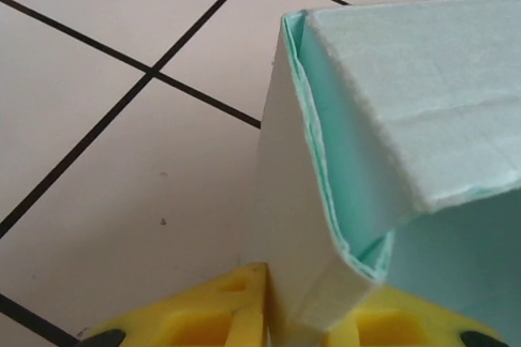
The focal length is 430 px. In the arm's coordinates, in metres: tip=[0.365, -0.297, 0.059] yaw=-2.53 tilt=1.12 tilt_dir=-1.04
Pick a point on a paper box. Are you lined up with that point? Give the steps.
Paper box: at (445, 140)
Where the gripper would land, going straight down: (291, 286)
Offset right in the picture: about 0.008 m
Offset up in the picture: about 0.001 m
Picture right, in the arm's axes = (cos(yaw), sin(yaw)) = (cos(-2.53), sin(-2.53)) = (-0.819, -0.574)
Picture up, in the arm's axes = (-sin(yaw), cos(yaw)) = (0.574, -0.819)
Move = offset right * picture right + offset up * picture up = 0.008 * (-0.819, -0.574) + 0.001 * (0.574, -0.819) = (-0.006, -0.005) m
Goal = tip + move = (0.365, -0.297) + (-0.006, -0.005) = (0.359, -0.302) m
Length of the move = sqrt((-0.006)^2 + (-0.005)^2) = 0.008 m
Lined up (within 0.02 m)? 0.008 < 0.02, so yes
